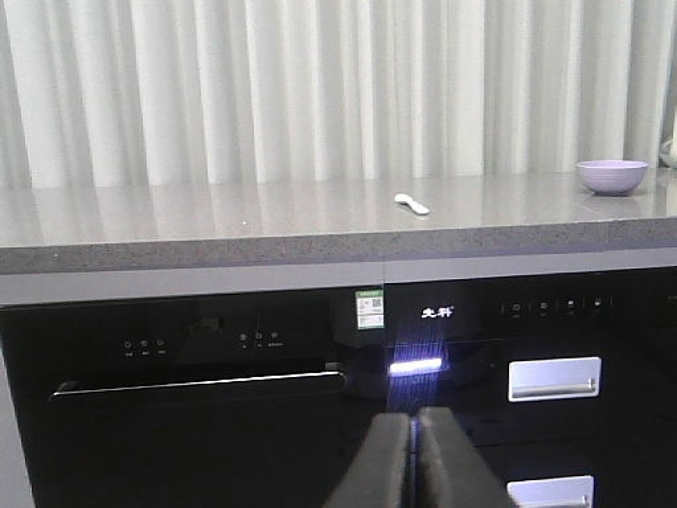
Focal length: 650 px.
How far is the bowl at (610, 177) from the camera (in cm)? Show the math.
Real size ~ 11.1 cm
Endpoints: (581, 177), (641, 177)
Size in pixels = 641 - 581 = 60 px
Distance = focal length * real size / size in pixels = 650 * 11.1 / 60 = 120.2 cm
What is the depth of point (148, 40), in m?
1.503
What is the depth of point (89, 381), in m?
1.031
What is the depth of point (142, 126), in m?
1.572
